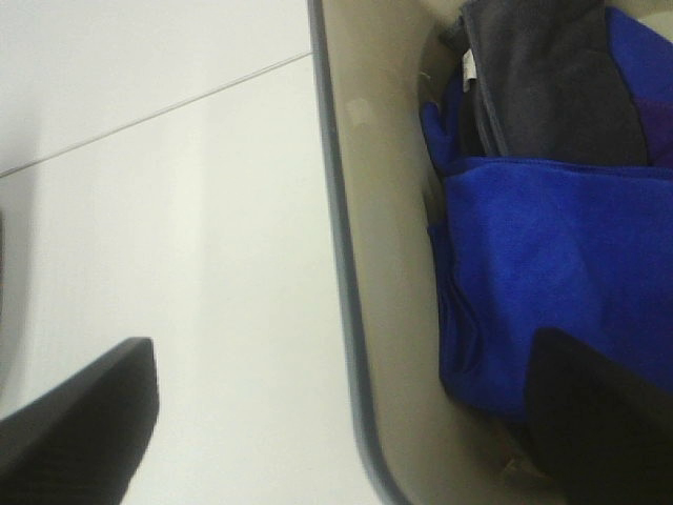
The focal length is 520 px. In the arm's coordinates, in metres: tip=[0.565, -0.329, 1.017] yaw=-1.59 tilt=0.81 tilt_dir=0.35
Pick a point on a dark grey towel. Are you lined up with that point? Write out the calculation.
Dark grey towel: at (546, 84)
Where the gripper would land if lowered straight down: (443, 411)
Offset right in the picture ~ 0.074 m
Offset up in the picture ~ 0.196 m
Picture right, in the arm's axes = (cos(yaw), sin(yaw)) = (cos(-1.59), sin(-1.59)) = (-0.019, -1.000)
Picture up, in the arm's axes = (-sin(yaw), cos(yaw)) = (1.000, -0.019)
Move = offset right * picture right + offset up * picture up = 0.074 * (-0.019, -1.000) + 0.196 * (1.000, -0.019) = (0.195, -0.078) m
Goal = tip + move = (0.565, -0.329) + (0.195, -0.078) = (0.760, -0.407) m
Distance to move = sqrt(0.195**2 + (-0.078)**2) = 0.210 m
Lined up (within 0.02 m)? 0.210 >= 0.02, so no
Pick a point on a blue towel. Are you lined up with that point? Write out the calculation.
Blue towel: at (546, 263)
Where the gripper would land if lowered straight down: (443, 411)
Offset right in the picture ~ 0.058 m
Offset up in the picture ~ 0.077 m
Picture right, in the arm's axes = (cos(yaw), sin(yaw)) = (cos(-1.59), sin(-1.59)) = (-0.019, -1.000)
Picture up, in the arm's axes = (-sin(yaw), cos(yaw)) = (1.000, -0.019)
Move = offset right * picture right + offset up * picture up = 0.058 * (-0.019, -1.000) + 0.077 * (1.000, -0.019) = (0.076, -0.059) m
Goal = tip + move = (0.565, -0.329) + (0.076, -0.059) = (0.641, -0.388) m
Distance to move = sqrt(0.076**2 + (-0.059)**2) = 0.096 m
Lined up (within 0.02 m)? 0.096 >= 0.02, so no
